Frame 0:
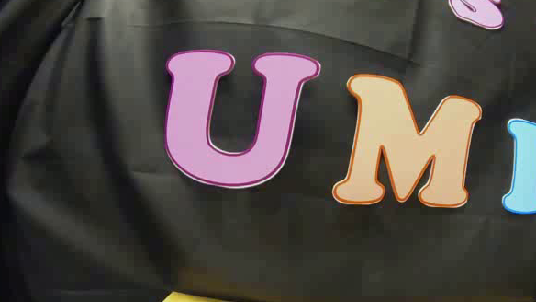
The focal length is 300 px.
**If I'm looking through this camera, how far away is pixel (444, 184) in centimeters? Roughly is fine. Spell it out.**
fifty-five centimetres

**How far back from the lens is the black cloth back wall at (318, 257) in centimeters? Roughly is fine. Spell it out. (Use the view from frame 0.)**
fifty-eight centimetres

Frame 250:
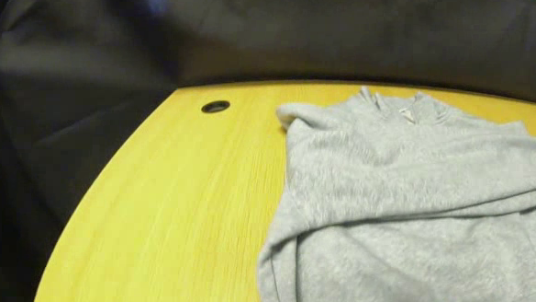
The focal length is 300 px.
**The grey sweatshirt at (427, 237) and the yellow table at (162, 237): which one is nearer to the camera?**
the grey sweatshirt

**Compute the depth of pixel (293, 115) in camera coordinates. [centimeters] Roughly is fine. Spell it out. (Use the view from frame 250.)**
thirty-eight centimetres

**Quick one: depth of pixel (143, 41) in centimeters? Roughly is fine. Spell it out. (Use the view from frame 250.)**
fifty-four centimetres

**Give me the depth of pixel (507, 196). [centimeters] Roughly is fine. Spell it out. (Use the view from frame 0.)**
fifty-three centimetres

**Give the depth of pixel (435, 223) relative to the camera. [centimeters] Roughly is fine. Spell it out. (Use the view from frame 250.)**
twenty-four centimetres

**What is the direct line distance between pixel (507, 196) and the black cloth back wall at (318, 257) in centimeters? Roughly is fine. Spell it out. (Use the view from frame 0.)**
fifty centimetres

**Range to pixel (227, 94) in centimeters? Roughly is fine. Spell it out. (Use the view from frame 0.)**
fifty-nine centimetres

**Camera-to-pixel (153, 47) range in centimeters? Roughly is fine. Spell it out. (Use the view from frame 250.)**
fifty-six centimetres

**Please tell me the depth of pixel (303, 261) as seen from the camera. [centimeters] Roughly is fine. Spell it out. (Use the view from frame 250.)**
twenty-two centimetres

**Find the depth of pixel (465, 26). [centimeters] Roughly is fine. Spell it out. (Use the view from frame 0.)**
fifty-six centimetres

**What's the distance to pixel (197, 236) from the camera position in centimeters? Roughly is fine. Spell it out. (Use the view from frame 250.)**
twenty-seven centimetres

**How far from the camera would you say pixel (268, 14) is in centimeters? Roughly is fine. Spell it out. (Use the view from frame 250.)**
fifty-one centimetres

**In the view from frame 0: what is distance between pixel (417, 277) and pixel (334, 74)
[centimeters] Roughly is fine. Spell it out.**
fifty-five centimetres

